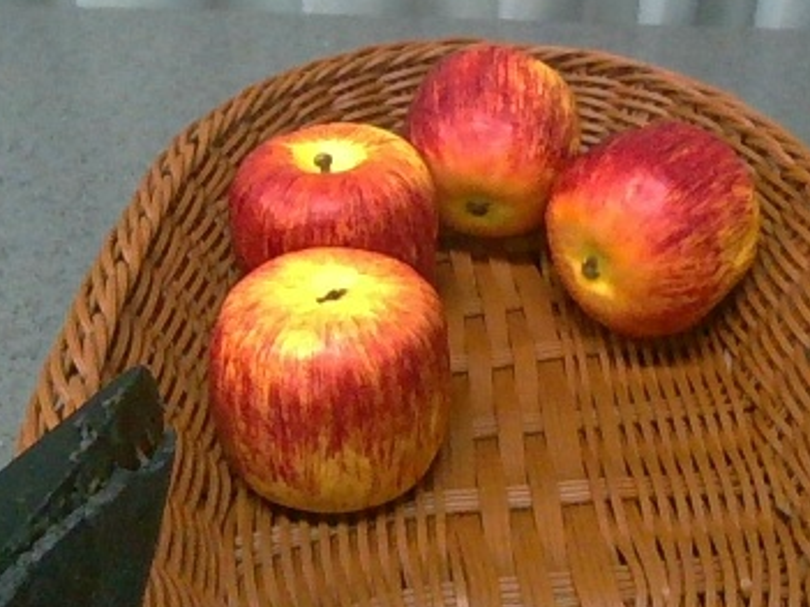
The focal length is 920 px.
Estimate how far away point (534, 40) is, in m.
0.627
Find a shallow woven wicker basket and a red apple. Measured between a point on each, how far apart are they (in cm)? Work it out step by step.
Shallow woven wicker basket: pixel (684, 529), depth ≈ 25.7 cm
Red apple: pixel (492, 114), depth ≈ 34.3 cm
Difference across the image ≈ 13.3 cm
Depth difference = 34.3 − 25.7 = 8.6 cm
Straight-line distance = √(difference across the image² + depth difference²) = √(13.3² + 8.6²) = 15.8 cm
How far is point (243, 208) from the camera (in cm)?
29.9
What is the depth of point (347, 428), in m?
0.231
